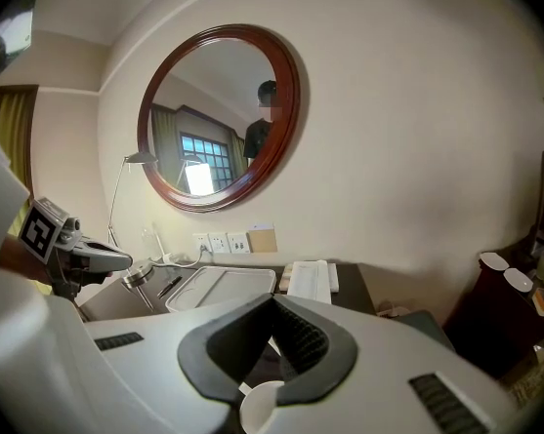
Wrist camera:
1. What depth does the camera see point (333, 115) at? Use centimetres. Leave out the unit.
36.2
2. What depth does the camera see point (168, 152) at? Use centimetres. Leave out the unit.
53.3
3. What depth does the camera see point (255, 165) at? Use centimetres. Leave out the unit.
44.8
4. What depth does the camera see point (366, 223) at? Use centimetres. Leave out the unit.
42.6
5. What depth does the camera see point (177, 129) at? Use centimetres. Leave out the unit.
48.9
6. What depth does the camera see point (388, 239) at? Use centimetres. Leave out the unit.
41.8
